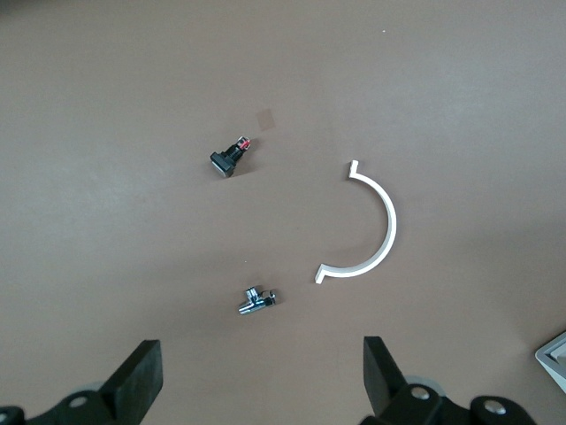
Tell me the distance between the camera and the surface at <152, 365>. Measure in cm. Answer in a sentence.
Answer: The surface at <152, 365> appears at a camera distance of 14.1 centimetres.
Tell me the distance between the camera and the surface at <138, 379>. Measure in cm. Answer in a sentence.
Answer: The surface at <138, 379> appears at a camera distance of 12.7 centimetres.
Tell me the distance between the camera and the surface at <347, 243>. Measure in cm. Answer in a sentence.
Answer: The surface at <347, 243> appears at a camera distance of 53.3 centimetres.
